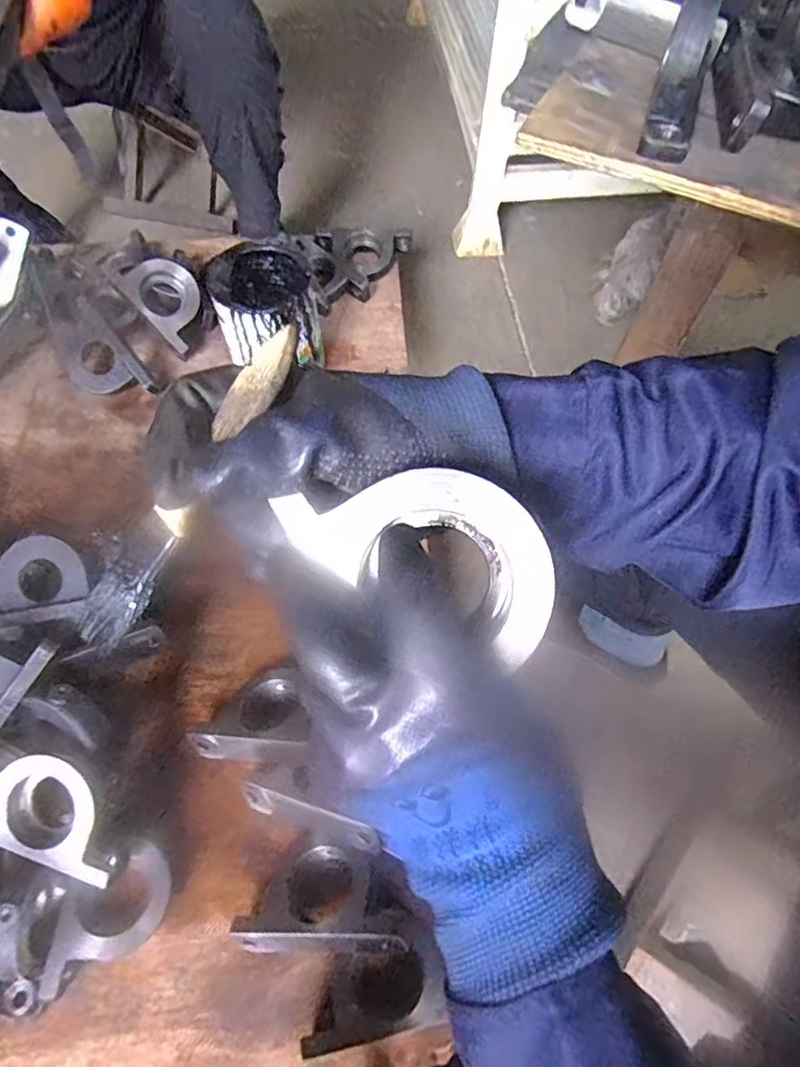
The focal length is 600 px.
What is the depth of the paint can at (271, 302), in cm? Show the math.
Edges: (245, 242), (245, 366)
Actual size ≈ 15.9 cm
Apparent size = 366 - 242 = 124 px
Depth = focal length * actual size / apparent size = 600 * 15.9 / 124 = 76.9 cm
